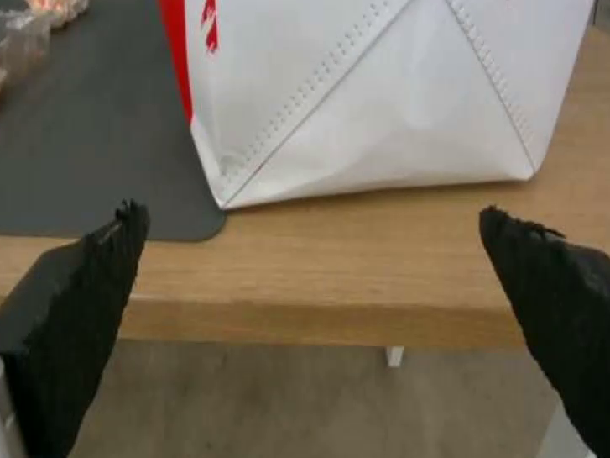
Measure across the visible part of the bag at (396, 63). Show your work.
Real span ≈ 22.9 cm
Edge pixels: (174, 63), (575, 63)
Span in pixels = 575 − 174 = 401 px
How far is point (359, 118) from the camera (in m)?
0.217
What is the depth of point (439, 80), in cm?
21.1
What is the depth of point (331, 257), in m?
0.223
